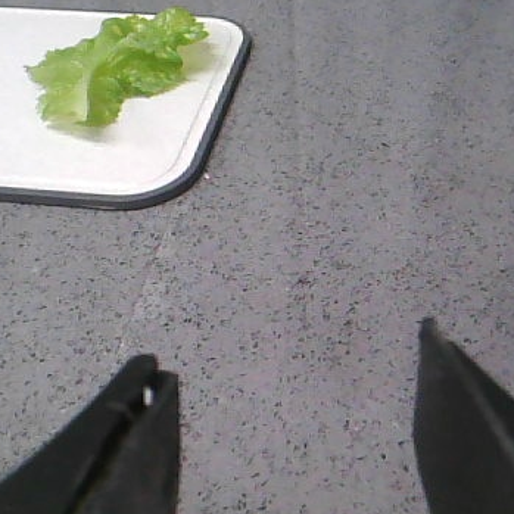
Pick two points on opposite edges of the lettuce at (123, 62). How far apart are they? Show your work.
Actual size ≈ 13.4 cm
Edge pixels: (39, 110), (197, 22)
Apparent size = √((197 - 39)² + (110 - 22)²) = 181 px
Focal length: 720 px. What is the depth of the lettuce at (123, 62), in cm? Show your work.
Distance from the camera = focal length · actual size / apparent size = 720 · 13.4 / 181 = 53.3 cm
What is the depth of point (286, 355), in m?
0.345
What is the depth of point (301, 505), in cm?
28.9
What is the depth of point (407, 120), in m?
0.495
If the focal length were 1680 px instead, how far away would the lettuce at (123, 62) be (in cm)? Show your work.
Distance from the camera = focal length · actual size / apparent size = 1680 · 13.4 / 181 = 124.4 cm
